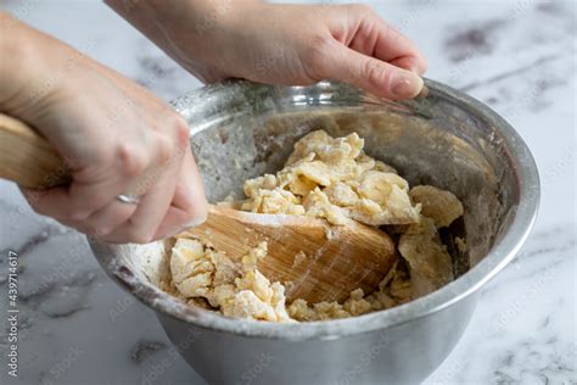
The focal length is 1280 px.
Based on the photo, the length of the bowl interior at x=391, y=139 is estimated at 24.0 cm.
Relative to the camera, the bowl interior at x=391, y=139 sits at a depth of 70.0 cm.
